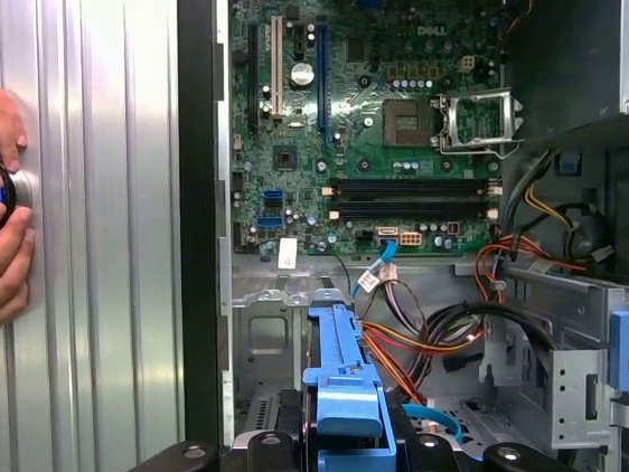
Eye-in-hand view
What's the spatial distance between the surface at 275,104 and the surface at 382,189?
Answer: 4.7 in.
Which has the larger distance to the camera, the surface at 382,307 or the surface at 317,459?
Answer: The surface at 382,307.
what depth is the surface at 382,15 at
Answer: 15.6 in.
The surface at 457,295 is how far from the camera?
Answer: 16.5 in.
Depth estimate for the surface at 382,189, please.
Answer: 15.6 in.
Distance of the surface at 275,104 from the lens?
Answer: 15.2 in.
